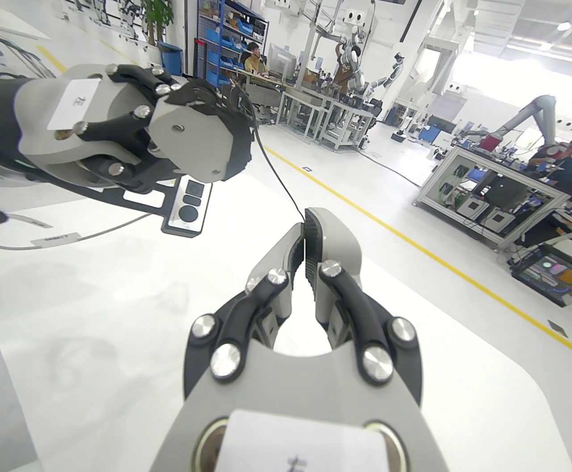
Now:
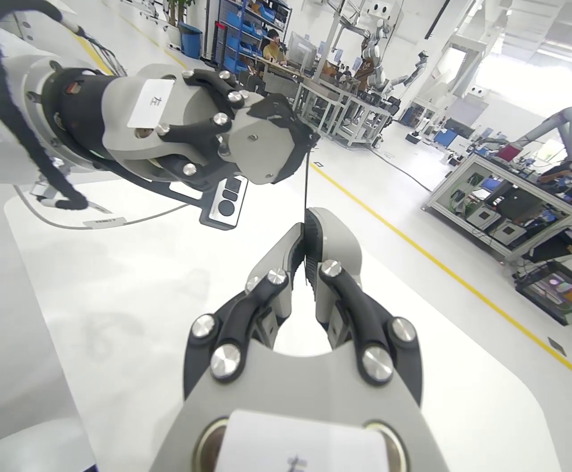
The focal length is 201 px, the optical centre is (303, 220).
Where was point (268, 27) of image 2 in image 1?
[247, 41]
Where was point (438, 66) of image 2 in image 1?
[415, 67]
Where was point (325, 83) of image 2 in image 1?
[307, 90]
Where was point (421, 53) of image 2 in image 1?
[396, 55]
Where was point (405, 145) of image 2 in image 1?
[391, 144]
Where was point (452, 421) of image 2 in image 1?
[453, 416]
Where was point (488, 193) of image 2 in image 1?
[475, 183]
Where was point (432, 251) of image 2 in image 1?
[427, 245]
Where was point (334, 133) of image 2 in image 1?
[320, 138]
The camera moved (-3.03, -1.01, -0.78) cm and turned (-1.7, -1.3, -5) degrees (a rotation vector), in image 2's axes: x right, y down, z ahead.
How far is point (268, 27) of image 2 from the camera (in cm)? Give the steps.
Match in image 1: (247, 41)
Lens distortion: small
With the camera's turn undone = (247, 41) rotated by (1.7, 1.3, 5) degrees = (267, 27)
Disparity in x = 267 - 268 = -1 px, too small to triangulate
Depth: about 415.8 cm
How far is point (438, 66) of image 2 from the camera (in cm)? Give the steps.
Match in image 1: (415, 67)
Lens distortion: small
With the camera's turn undone = (415, 67) rotated by (1.7, 1.3, 5) degrees = (437, 66)
Disparity in x = 437 - 438 = -1 px, too small to triangulate
Depth: about 507.2 cm
